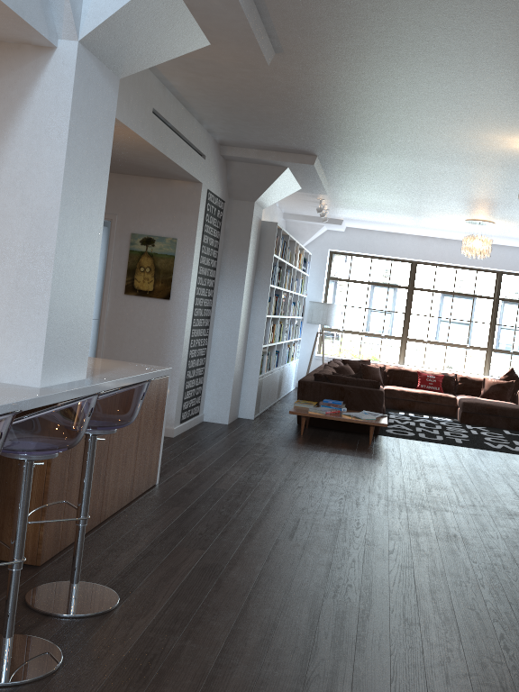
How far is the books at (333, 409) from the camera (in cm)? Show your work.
Edge pixels: (320, 408), (347, 409)
Physical size ≈ 32.0 cm
Size in pixels = √((347 − 320)² + (409 − 408)²) = 27 px
Focal length ≈ 800 px
Distance = focal length × physical size / size in pixels = 800 × 32.0 / 27 = 948.1 cm
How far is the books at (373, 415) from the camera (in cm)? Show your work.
Edge pixels: (359, 412), (383, 416)
Physical size ≈ 28.0 cm
Size in pixels = √((383 − 359)² + (416 − 412)²) = 24 px
Distance = focal length × physical size / size in pixels = 800 × 28.0 / 24 = 933.3 cm
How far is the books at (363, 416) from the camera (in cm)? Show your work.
Edge pixels: (343, 413), (378, 417)
Physical size ≈ 39.4 cm
Size in pixels = √((378 − 343)² + (417 − 413)²) = 35 px
Distance = focal length × physical size / size in pixels = 800 × 39.4 / 35 = 900.6 cm
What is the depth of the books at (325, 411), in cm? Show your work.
Edge pixels: (308, 410), (341, 411)
Physical size ≈ 38.0 cm
Size in pixels = √((341 − 308)² + (411 − 410)²) = 33 px
Distance = focal length × physical size / size in pixels = 800 × 38.0 / 33 = 921.2 cm
